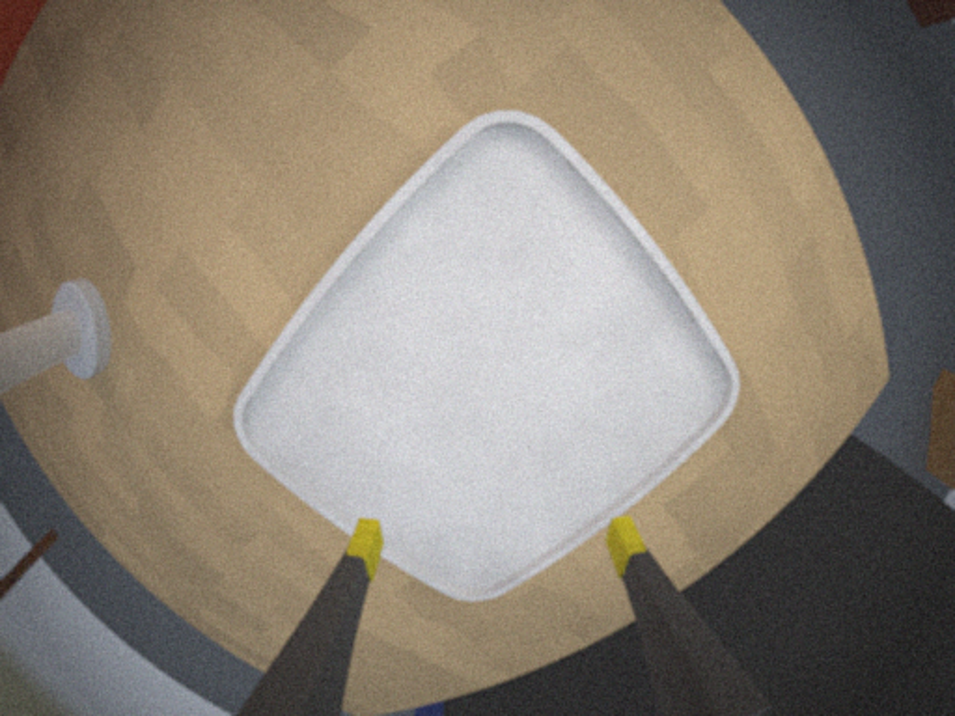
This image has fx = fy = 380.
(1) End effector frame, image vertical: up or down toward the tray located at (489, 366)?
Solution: up
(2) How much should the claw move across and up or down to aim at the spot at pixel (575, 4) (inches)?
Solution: 2.1 inches to the right; 10.9 inches up
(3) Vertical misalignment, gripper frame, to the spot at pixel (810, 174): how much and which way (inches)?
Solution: 7.6 inches up
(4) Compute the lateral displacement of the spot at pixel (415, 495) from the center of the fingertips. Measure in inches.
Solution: 2.1 inches to the left
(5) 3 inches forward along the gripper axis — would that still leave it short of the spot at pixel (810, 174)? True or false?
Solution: true
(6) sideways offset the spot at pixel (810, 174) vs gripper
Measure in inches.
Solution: 9.8 inches to the right
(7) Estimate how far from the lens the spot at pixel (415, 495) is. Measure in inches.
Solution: 9.9 inches
